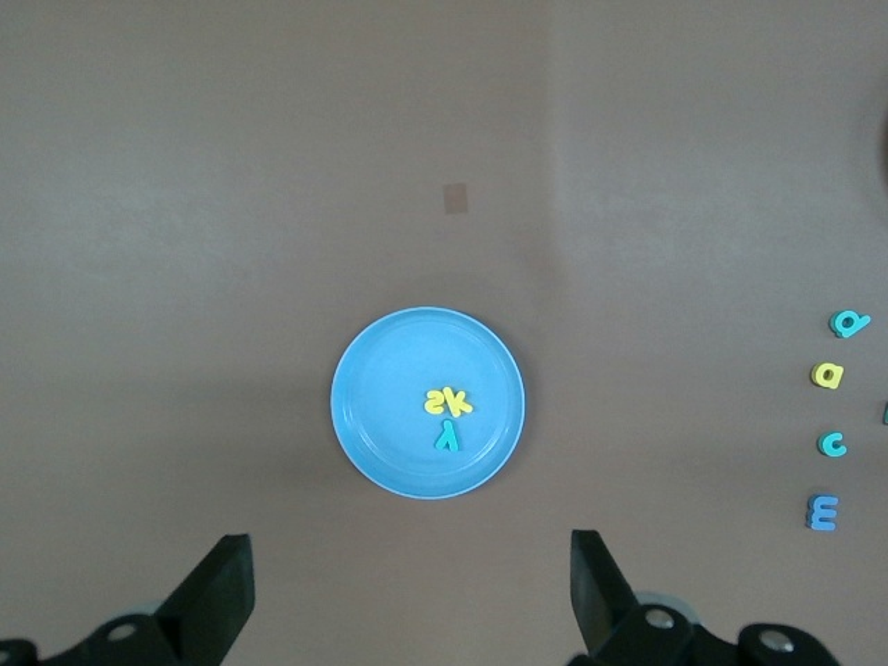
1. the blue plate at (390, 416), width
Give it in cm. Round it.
About 20 centimeters across.
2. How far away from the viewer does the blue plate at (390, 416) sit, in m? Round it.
The blue plate at (390, 416) sits about 0.57 meters away.
